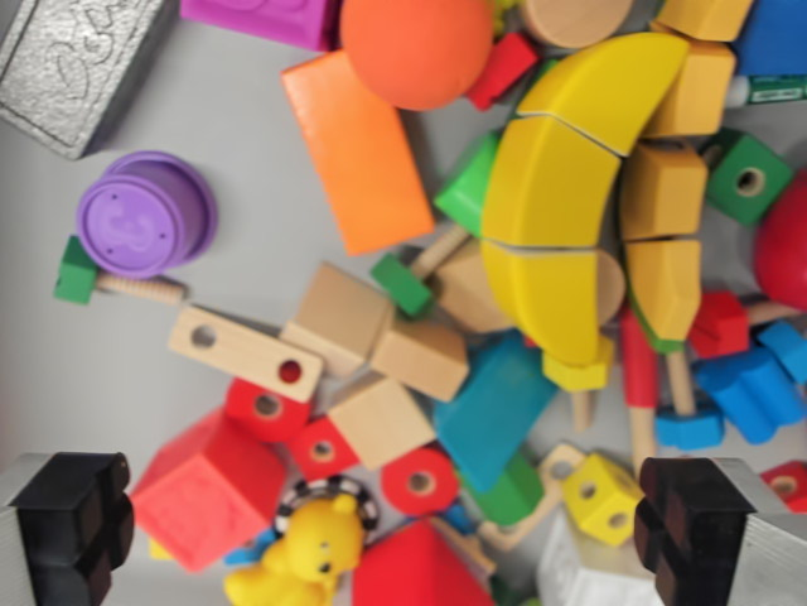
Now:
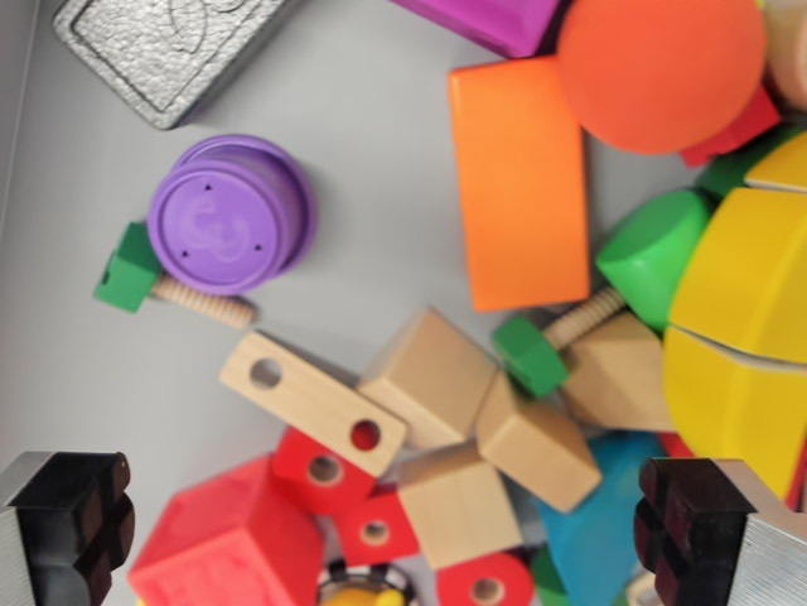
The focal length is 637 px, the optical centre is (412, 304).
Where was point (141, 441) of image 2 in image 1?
[124, 408]
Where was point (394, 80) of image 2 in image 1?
[248, 86]
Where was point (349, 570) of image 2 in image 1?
[310, 485]
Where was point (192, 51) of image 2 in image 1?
[82, 96]
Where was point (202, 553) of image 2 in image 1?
[173, 479]
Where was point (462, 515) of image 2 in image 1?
[382, 423]
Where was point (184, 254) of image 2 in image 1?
[109, 251]
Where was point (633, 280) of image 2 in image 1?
[461, 210]
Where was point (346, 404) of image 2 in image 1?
[270, 350]
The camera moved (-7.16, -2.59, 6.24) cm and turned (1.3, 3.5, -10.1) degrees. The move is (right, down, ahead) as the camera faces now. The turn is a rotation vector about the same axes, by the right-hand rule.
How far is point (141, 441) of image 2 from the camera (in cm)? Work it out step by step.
In image 1: (124, 408)
Lens distortion: small
Without the rotation = (124, 408) rotated by (-1.3, -3.5, 10.1) degrees = (59, 369)
Disparity in x = 59 - 141 = -82 px
Pixels from centre = 59 - 412 = -353 px
Depth = (focal length * move right - pixels from centre * move ahead) / disparity = (637 * (-7.16) - (-353) * 6.24) / (-82) = (-4560.92 - (-2202.72)) / (-82) = -2358.2 / (-82) = 28.8 cm
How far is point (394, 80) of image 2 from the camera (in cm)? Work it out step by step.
In image 1: (248, 86)
Lens distortion: small
Without the rotation = (248, 86) rotated by (-1.3, -3.5, 10.1) degrees = (248, 70)
Disparity in x = 248 - 394 = -146 px
Pixels from centre = 248 - 412 = -164 px
Depth = (focal length * move right - pixels from centre * move ahead) / disparity = (637 * (-7.16) - (-164) * 6.24) / (-146) = (-4560.92 - (-1023.36)) / (-146) = -3537.56 / (-146) = 24.2 cm
